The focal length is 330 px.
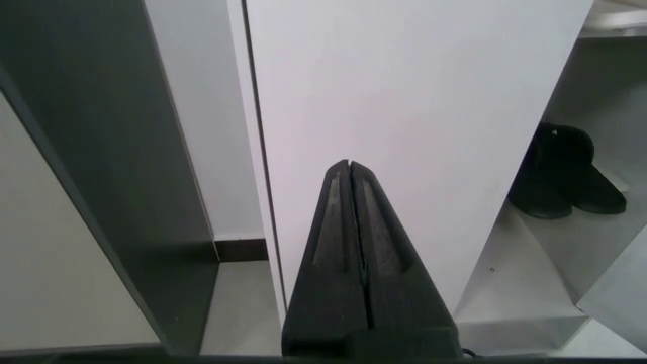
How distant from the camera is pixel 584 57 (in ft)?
1.663

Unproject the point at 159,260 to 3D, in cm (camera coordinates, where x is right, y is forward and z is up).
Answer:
(-23.9, 47.7, -10.5)

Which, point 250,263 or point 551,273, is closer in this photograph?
point 551,273

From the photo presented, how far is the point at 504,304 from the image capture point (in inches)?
21.12

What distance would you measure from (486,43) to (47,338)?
645 millimetres

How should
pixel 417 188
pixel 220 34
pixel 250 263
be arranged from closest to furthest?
1. pixel 417 188
2. pixel 220 34
3. pixel 250 263

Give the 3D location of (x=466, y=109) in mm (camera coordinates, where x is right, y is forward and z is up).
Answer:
(124, 280, 68)

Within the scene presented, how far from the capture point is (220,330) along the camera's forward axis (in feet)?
2.125

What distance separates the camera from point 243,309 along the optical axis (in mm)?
678

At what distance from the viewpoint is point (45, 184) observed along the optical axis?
0.303 metres

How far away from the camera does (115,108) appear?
1.244 feet

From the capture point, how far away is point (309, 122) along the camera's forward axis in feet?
0.920

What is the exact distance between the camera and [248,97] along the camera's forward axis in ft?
0.865

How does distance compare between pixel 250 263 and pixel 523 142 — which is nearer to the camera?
pixel 523 142

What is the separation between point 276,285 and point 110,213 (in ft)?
0.683

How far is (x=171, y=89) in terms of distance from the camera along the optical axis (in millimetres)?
531

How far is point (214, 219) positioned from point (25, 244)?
369mm

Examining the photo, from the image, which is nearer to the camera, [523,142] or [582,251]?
[523,142]

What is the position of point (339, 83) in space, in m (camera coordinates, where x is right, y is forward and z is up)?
(0.013, 0.261, 0.084)

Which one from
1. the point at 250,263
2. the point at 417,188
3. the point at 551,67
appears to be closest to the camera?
the point at 551,67

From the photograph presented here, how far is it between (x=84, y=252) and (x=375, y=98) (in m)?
0.353

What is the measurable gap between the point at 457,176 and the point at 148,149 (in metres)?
0.401

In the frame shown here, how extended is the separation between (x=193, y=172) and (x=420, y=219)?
450 mm
